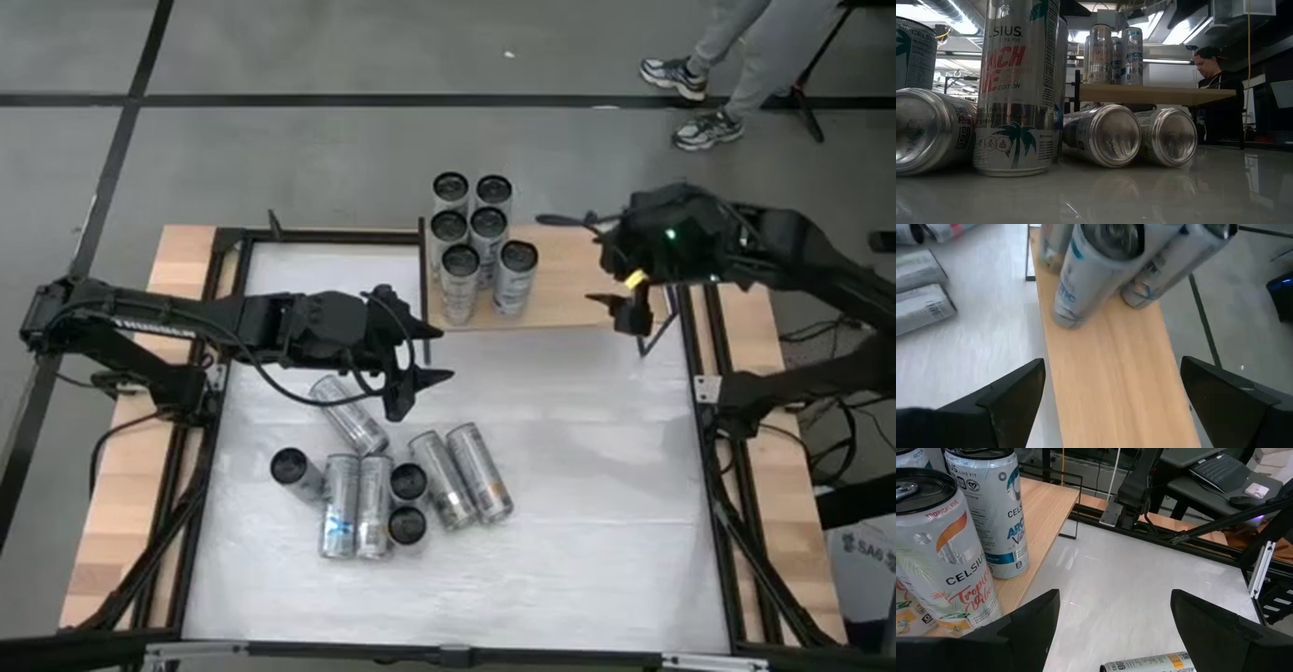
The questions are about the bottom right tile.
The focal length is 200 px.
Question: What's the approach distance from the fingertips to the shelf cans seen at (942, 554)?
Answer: ~2.2 cm

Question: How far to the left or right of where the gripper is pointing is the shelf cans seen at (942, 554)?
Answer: 10.7 cm to the left

